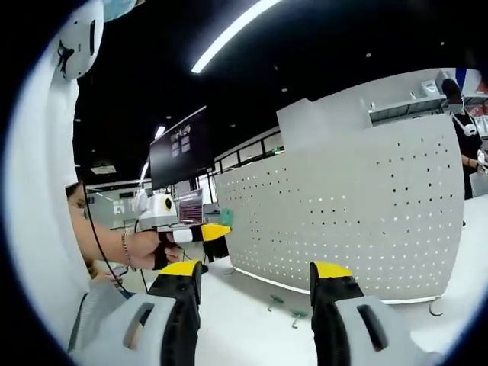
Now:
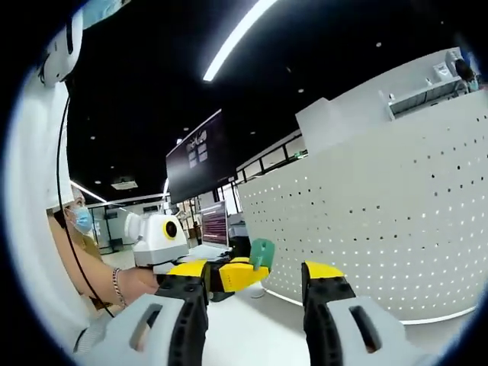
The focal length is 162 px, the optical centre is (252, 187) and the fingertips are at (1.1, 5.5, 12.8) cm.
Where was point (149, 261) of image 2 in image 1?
[154, 224]
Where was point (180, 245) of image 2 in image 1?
[174, 215]
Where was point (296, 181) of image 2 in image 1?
[272, 175]
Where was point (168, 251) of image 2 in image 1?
[166, 218]
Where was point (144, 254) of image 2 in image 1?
[149, 220]
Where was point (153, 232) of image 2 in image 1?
[157, 204]
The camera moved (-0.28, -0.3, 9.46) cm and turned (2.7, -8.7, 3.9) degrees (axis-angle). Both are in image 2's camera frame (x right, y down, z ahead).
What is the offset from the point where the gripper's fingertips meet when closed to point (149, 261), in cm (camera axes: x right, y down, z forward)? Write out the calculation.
Match in image 1: (154, 224)
Lens distortion: too large to triangulate
Estimated depth ≈ 14.9 cm
Right of the camera ≈ -12.3 cm
Down from the camera ≈ 8.8 cm
Offset = (right, down, depth) - fingertips = (-12.3, 8.8, 14.9) - (1.1, 5.5, 12.8) = (-13.4, 3.3, 2.1) cm
If I closed now, would that point be between the fingertips? no
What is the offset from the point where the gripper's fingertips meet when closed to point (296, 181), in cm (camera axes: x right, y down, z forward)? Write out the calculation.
Match in image 1: (272, 175)
Lens distortion: small
Corrected for the turn = (272, 175) rotated by (-2.7, 8.7, -3.9) degrees = (297, 180)
Shift in x = 297 - 296 = 1 px, too small to triangulate
Estimated depth ≈ 32.7 cm
Right of the camera = (x - centre x) * depth / focal length = (296 - 252) * 32.7 / 162 = 8.9 cm
Down from the camera = (y - centre y) * depth / focal length = (181 - 187) * 32.7 / 162 = -1.2 cm
Offset = (right, down, depth) - fingertips = (8.9, -1.2, 32.7) - (1.1, 5.5, 12.8) = (7.8, -6.7, 19.9) cm
If I closed now, would that point be between the fingertips? no
